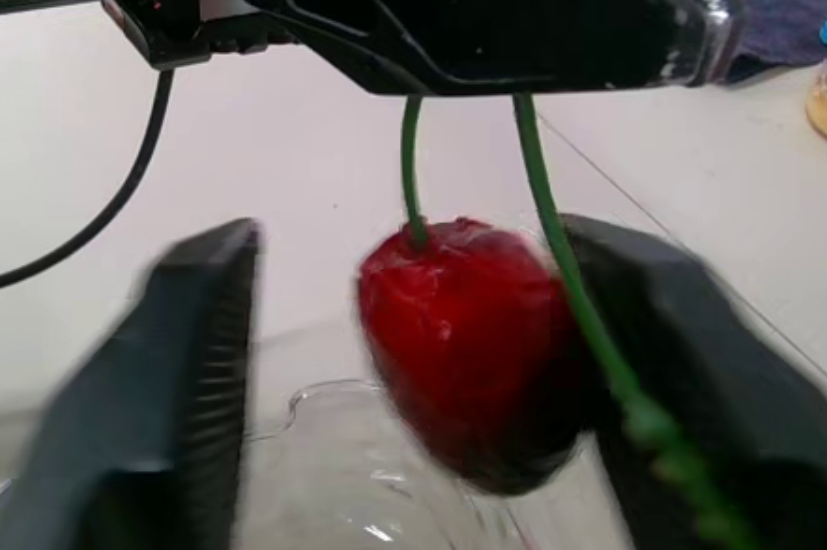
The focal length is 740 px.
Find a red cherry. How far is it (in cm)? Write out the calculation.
Pixel: (466, 320)
Endpoints: (430, 227), (531, 489)
Size in pixels = sqrt((531 - 430)^2 + (489 - 227)^2) = 281 px
Physical size: about 2.9 cm
Depth = focal length * physical size / size in pixels = 740 * 2.9 / 281 = 7.6 cm
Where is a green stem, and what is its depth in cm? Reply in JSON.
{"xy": [418, 227], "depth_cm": 8.3}
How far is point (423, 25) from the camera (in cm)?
6.6
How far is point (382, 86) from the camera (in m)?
0.07
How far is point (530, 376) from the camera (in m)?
0.07
